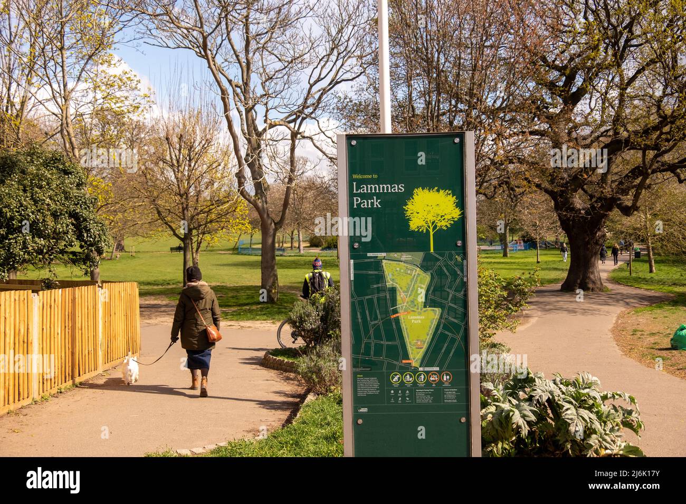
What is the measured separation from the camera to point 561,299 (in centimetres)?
2256

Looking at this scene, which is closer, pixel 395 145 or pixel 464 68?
pixel 395 145

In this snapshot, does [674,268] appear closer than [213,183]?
No

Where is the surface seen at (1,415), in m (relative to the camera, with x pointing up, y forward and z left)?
(-2.19, 7.74, 4.58)

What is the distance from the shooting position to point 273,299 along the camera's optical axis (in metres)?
24.8

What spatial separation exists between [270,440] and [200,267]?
1914 inches

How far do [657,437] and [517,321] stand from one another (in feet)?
10.1

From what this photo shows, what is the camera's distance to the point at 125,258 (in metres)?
65.4

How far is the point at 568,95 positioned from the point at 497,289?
49.4 ft

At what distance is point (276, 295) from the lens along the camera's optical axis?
25062 mm

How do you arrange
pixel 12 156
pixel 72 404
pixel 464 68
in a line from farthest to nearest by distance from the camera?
pixel 464 68 → pixel 12 156 → pixel 72 404

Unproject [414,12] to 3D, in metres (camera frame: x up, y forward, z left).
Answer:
(6.84, 16.45, -2.04)

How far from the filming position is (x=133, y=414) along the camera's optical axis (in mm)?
8016

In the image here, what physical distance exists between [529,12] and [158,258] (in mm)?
55228

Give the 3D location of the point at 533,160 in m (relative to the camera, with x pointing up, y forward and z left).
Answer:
(3.21, 20.27, -6.70)

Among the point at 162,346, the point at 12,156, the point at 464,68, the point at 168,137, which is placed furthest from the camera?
the point at 168,137

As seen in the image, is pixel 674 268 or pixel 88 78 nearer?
pixel 88 78

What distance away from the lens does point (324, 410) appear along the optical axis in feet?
25.4

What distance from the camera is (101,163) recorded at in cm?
2186

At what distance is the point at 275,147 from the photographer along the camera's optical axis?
20891mm

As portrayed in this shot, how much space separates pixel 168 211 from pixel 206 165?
2829mm

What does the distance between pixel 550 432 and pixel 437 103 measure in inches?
520

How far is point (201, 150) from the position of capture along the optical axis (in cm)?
2581
